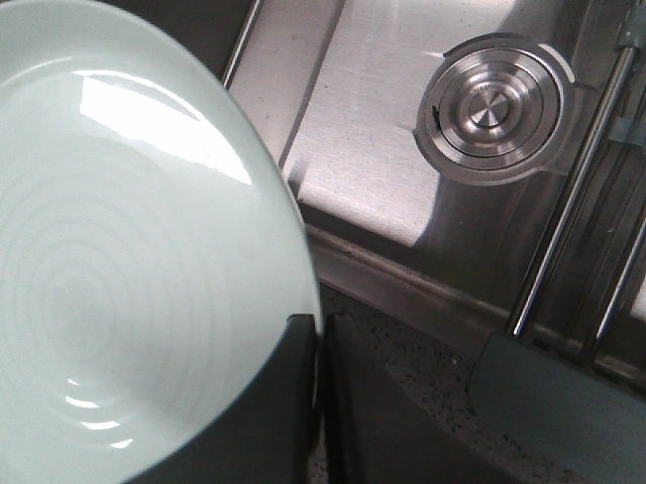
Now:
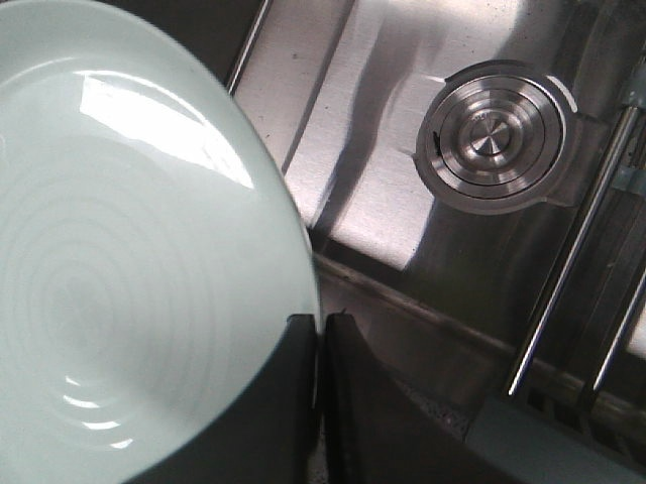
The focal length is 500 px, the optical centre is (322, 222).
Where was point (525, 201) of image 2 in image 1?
[524, 171]
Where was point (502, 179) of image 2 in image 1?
[501, 151]
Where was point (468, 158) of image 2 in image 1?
[468, 131]
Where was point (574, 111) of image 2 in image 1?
[572, 81]
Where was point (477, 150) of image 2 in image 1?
[477, 123]
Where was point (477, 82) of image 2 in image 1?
[476, 55]
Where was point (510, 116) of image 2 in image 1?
[508, 88]
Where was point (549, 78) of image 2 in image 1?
[546, 49]
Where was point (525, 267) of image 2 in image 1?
[526, 236]
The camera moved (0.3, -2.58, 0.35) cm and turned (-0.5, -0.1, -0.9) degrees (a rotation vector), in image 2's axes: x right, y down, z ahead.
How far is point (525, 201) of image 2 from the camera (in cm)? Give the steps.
Same point in image 1: (524, 171)
Lens distortion: small
Without the rotation = (524, 171) rotated by (0.5, 0.1, 0.9) degrees = (526, 170)
Disparity in y = 170 - 201 = -31 px
Pixels from centre = 170 - 222 = -52 px
Depth = (focal length * move down - pixels from centre * move ahead) / disparity = (500 * (-2.58) - (-52) * 0.35) / (-31) = (-1290 - (-18.2)) / (-31) = -1271.8 / (-31) = 41.0 cm
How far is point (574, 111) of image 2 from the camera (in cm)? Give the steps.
Same point in image 1: (572, 81)
Lens distortion: small
Without the rotation = (572, 81) rotated by (0.5, 0.1, 0.9) degrees = (576, 80)
Disparity in y = 80 - 111 = -31 px
Pixels from centre = 80 - 222 = -142 px
Depth = (focal length * move down - pixels from centre * move ahead) / disparity = (500 * (-2.58) - (-142) * 0.35) / (-31) = (-1290 - (-49.7)) / (-31) = -1240.3 / (-31) = 40.0 cm
